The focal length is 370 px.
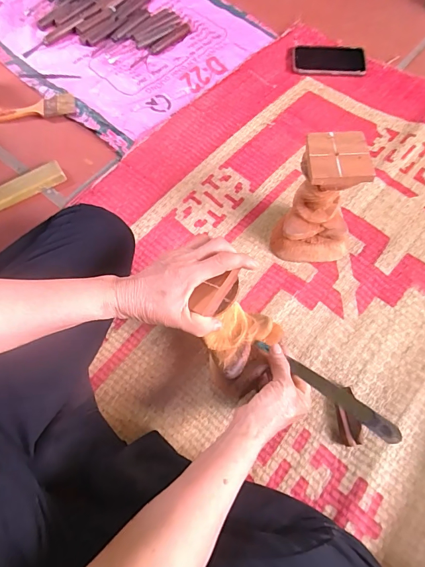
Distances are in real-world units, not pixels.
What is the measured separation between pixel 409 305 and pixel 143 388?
0.413 m

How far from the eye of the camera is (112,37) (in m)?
0.822

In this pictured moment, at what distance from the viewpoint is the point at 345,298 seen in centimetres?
57.3

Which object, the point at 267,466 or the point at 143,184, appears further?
the point at 143,184

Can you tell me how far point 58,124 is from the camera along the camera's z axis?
73.6cm

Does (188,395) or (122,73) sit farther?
(122,73)

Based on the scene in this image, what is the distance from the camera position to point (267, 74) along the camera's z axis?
2.463 ft

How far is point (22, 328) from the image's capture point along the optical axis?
0.357 m

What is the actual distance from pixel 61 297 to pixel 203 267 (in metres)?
0.146

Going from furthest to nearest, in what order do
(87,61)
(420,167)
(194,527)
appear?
(87,61), (420,167), (194,527)

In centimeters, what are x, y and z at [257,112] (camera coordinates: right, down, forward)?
(8.6, -33.1, 71.8)

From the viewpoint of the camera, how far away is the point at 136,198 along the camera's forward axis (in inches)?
26.00

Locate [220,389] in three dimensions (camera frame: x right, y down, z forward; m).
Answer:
(0.012, 0.149, 0.521)

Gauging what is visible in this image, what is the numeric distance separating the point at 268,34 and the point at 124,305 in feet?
2.384

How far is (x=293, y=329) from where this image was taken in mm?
557

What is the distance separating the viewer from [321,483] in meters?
0.471

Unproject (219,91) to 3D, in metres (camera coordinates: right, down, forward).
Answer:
(0.014, -0.381, 0.737)

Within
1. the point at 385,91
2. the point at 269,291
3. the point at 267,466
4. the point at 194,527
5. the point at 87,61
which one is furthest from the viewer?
the point at 87,61

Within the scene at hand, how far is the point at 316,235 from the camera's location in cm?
57.3

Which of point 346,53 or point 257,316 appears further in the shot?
point 346,53

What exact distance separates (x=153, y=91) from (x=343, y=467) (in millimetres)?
740

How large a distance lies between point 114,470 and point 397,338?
0.420 metres

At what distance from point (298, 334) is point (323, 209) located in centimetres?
19.0
